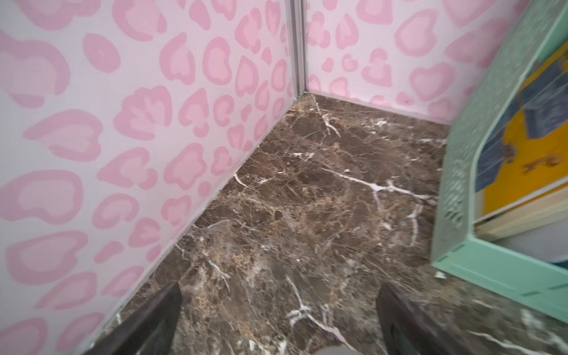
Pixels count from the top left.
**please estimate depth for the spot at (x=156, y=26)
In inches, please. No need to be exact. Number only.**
11

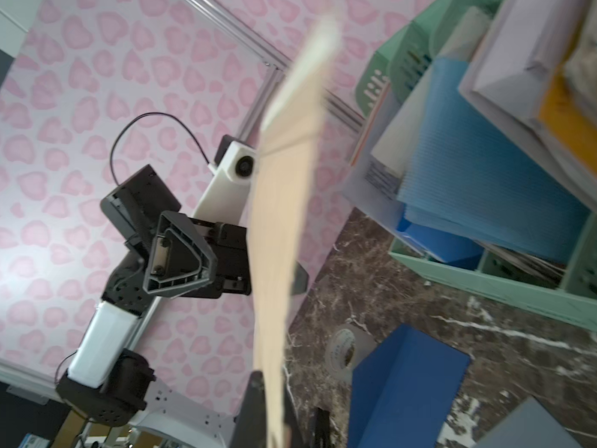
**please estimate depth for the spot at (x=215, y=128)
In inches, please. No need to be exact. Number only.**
31

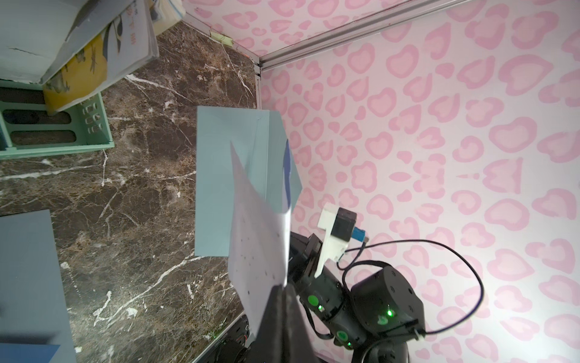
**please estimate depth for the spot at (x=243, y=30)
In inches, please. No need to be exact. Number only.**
21

